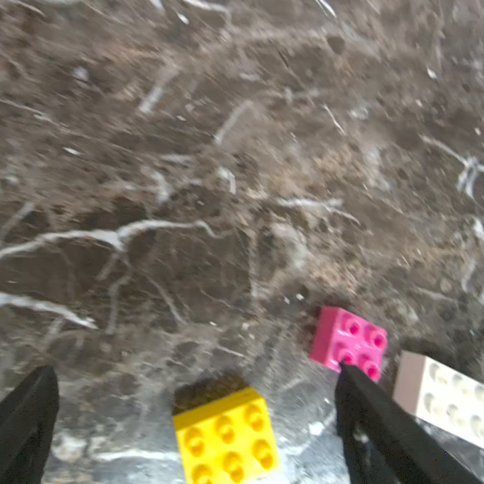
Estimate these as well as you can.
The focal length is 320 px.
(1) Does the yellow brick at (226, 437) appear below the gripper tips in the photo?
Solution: Yes.
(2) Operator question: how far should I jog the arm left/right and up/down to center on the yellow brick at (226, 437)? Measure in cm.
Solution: Right by 1.6 centimetres and down by 8.4 centimetres.
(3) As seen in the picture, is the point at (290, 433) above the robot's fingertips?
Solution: No.
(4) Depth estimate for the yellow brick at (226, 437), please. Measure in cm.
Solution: 16.2 centimetres.
